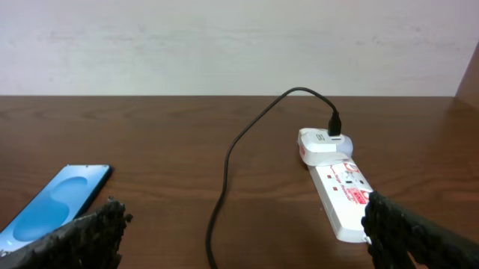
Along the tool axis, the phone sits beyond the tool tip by 16.8 cm.
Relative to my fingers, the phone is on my left.
